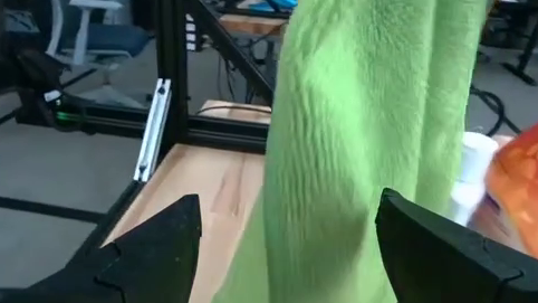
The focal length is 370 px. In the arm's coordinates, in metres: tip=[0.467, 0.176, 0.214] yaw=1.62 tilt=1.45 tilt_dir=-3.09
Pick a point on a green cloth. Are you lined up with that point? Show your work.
Green cloth: pixel (377, 57)
Where the gripper would land if lowered straight down: (295, 214)
Offset right in the image: about 0.024 m
Offset up in the image: about 0.025 m
Image right, in the arm's axes = (cos(yaw), sin(yaw)) = (cos(1.62), sin(1.62)) = (-0.049, 0.999)
Image up, in the arm's axes = (-sin(yaw), cos(yaw)) = (-0.999, -0.049)
Move = offset right * image right + offset up * image up = 0.024 * (-0.049, 0.999) + 0.025 * (-0.999, -0.049) = (-0.026, 0.023) m
Goal = tip + move = (0.467, 0.176) + (-0.026, 0.023) = (0.441, 0.199) m
Distance to move = sqrt((-0.026)^2 + 0.023^2) = 0.035 m
Lined up (within 0.02 m)? 0.035 >= 0.02, so no
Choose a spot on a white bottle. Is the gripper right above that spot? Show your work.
White bottle: pixel (479, 144)
Where the gripper would land if lowered straight down: (295, 214)
Offset right in the image: about 0.138 m
Offset up in the image: about 0.132 m
Image right, in the arm's axes = (cos(yaw), sin(yaw)) = (cos(1.62), sin(1.62)) = (-0.049, 0.999)
Image up, in the arm's axes = (-sin(yaw), cos(yaw)) = (-0.999, -0.049)
Move = offset right * image right + offset up * image up = 0.138 * (-0.049, 0.999) + 0.132 * (-0.999, -0.049) = (-0.139, 0.131) m
Goal = tip + move = (0.467, 0.176) + (-0.139, 0.131) = (0.328, 0.307) m
Distance to move = sqrt((-0.139)^2 + 0.131^2) = 0.191 m
Lined up (within 0.02 m)? 0.191 >= 0.02, so no
